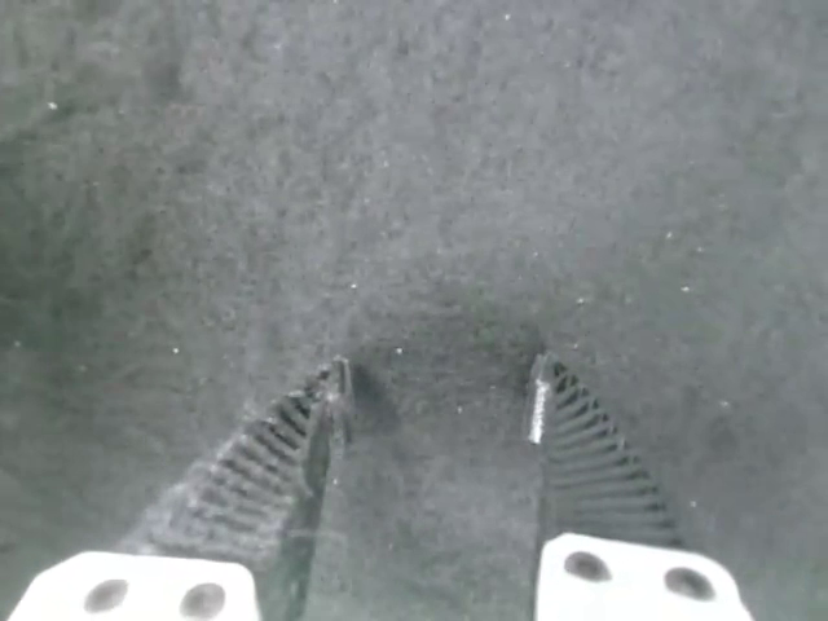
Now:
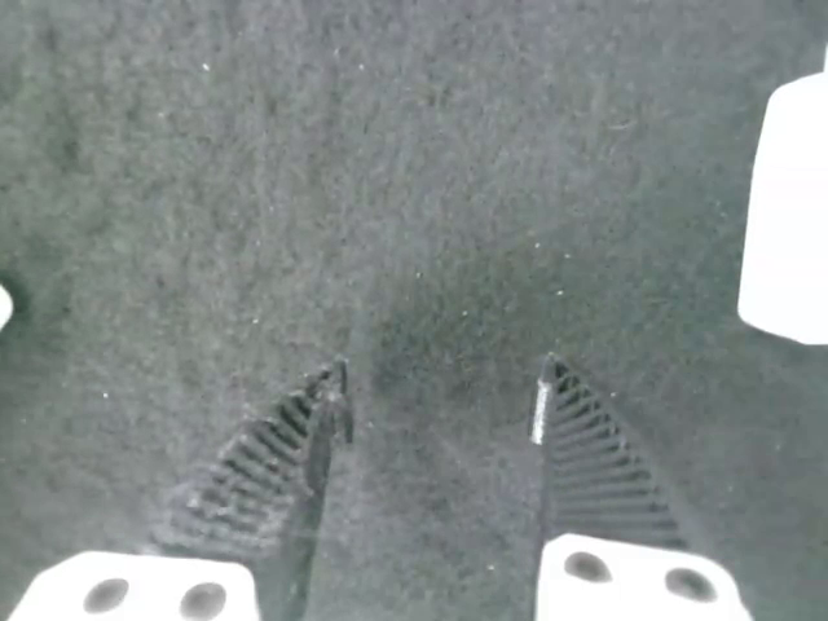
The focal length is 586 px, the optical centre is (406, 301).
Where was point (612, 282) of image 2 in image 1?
[745, 284]
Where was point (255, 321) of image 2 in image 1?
[351, 286]
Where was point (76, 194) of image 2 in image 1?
[172, 125]
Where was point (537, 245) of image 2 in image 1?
[671, 235]
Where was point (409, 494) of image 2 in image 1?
[492, 489]
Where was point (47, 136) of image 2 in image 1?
[146, 56]
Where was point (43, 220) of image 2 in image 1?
[130, 150]
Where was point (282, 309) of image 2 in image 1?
[383, 276]
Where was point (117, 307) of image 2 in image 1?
[201, 254]
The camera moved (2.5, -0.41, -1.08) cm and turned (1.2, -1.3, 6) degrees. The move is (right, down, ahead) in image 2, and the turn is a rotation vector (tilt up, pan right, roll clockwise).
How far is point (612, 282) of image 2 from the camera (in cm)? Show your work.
In image 1: (745, 284)
Lens distortion: small
Without the rotation = (745, 284) rotated by (-1.2, 1.3, -6) degrees = (760, 260)
Shift in x = 760 - 612 = 148 px
Pixels from centre = 760 - 406 = 354 px
Depth = (focal length * move right - pixels from centre * move ahead) / shift = (586 * 2.5 - 354 * (-1.08)) / 148 = (1465 - (-382.32)) / 148 = 1847.32 / 148 = 12.5 cm
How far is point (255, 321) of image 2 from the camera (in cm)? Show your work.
In image 1: (351, 286)
Lens distortion: small
Without the rotation = (351, 286) rotated by (-1.2, 1.3, -6) degrees = (364, 303)
Shift in x = 364 - 255 = 109 px
Pixels from centre = 364 - 406 = -42 px
Depth = (focal length * move right - pixels from centre * move ahead) / shift = (586 * 2.5 - (-42) * (-1.08)) / 109 = (1465 - 45.36) / 109 = 1419.64 / 109 = 13.0 cm
